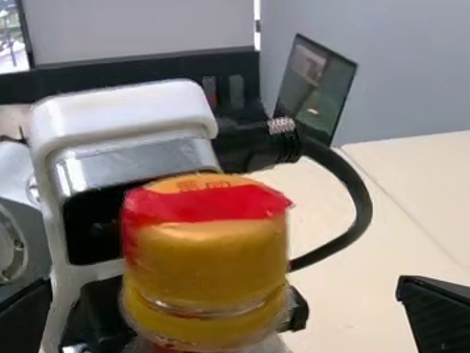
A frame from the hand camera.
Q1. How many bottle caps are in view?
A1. There is one bottle cap.

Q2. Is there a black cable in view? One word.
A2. Yes

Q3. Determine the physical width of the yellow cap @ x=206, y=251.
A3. 2.5 centimetres

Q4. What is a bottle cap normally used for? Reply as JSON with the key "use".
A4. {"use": "closing a bottle"}

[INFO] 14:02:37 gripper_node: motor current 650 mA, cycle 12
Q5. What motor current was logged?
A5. 650 mA

